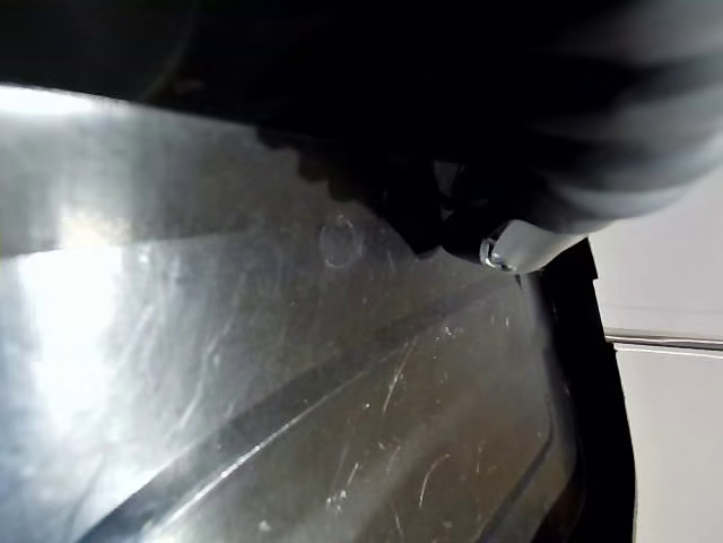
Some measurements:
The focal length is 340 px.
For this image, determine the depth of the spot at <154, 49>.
About 0.065 m.

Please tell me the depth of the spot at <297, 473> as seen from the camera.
About 0.076 m.

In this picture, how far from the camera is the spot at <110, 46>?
About 0.064 m.

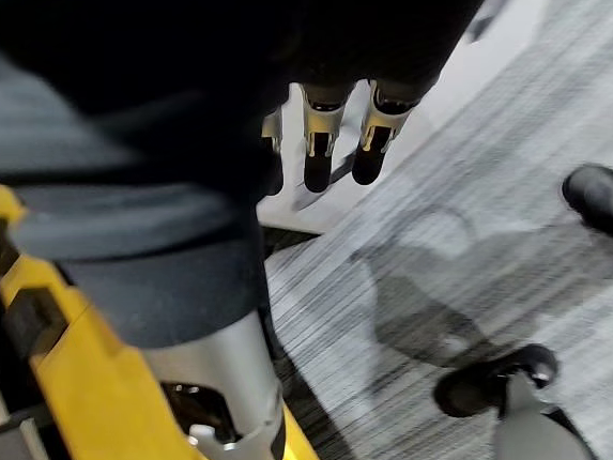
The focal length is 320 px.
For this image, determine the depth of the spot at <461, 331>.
About 0.506 m.

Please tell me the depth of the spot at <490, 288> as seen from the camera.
About 0.493 m.

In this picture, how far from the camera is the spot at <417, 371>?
About 0.532 m.

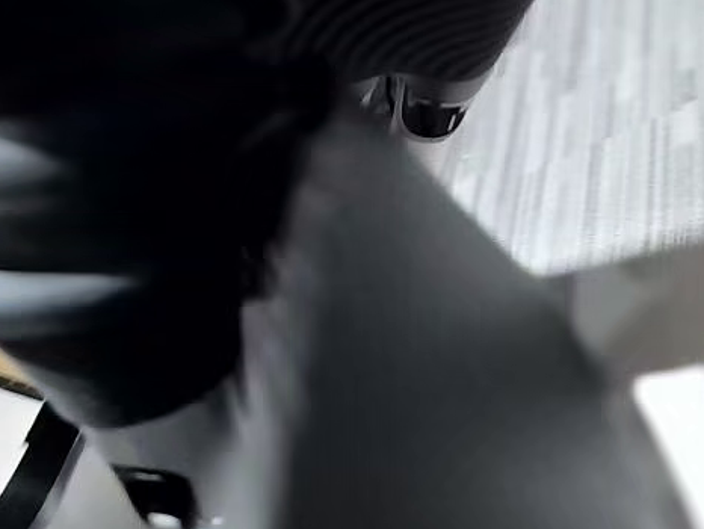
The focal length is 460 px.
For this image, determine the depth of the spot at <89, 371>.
About 0.062 m.

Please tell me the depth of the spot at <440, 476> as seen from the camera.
About 0.078 m.

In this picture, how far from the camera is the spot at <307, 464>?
About 0.066 m.

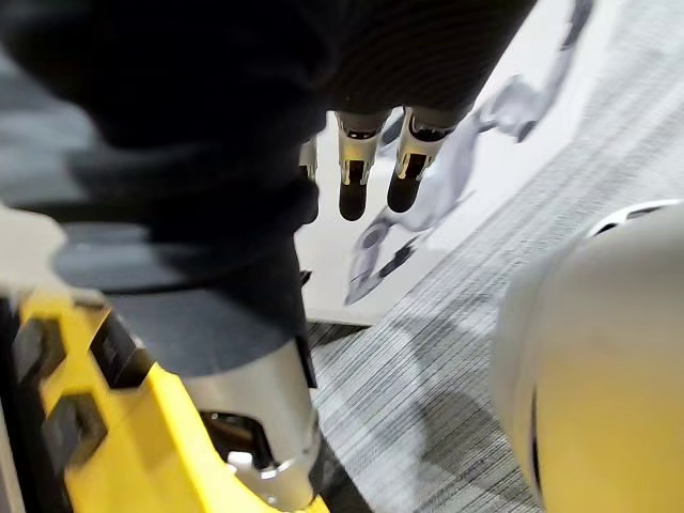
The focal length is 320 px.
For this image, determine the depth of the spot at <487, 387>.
About 0.479 m.

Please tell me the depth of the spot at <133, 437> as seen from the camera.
About 0.504 m.

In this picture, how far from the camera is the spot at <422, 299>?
About 0.542 m.

